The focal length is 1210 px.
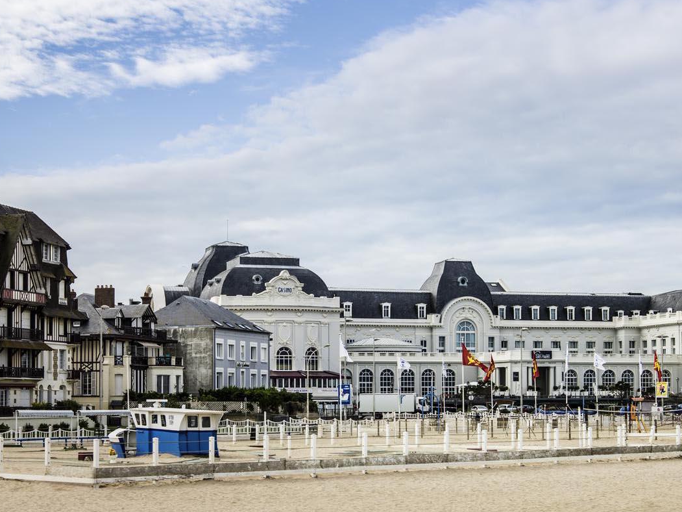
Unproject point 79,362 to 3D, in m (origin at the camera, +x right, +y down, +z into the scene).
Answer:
(-16.56, 6.73, 77.63)

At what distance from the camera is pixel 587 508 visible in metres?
28.7

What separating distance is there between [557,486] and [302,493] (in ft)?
24.2

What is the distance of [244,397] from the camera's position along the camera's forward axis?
7710cm

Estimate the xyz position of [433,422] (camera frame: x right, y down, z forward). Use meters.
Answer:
(5.66, 10.14, 73.63)

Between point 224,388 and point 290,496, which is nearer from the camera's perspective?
point 290,496

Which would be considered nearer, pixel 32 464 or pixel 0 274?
pixel 32 464

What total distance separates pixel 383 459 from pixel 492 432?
2888 centimetres

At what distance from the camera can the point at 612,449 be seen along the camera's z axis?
4382 centimetres

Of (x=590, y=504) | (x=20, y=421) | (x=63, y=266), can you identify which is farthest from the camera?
(x=63, y=266)

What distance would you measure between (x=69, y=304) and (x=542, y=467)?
42.1m

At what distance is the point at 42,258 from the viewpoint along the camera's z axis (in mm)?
72234

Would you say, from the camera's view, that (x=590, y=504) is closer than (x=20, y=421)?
Yes

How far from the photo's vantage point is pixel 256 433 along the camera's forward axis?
58582 mm

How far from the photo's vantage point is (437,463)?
38960mm

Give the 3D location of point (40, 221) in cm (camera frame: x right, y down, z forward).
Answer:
(-1824, -207, 7452)

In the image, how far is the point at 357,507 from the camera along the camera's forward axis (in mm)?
28791

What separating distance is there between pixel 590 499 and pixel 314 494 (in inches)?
280

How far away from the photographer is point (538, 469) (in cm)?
3928

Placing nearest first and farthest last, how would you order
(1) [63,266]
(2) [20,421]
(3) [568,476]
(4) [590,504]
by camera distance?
(4) [590,504], (3) [568,476], (2) [20,421], (1) [63,266]

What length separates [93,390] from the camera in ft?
254

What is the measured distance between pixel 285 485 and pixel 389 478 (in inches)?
145

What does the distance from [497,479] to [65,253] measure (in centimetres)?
4652
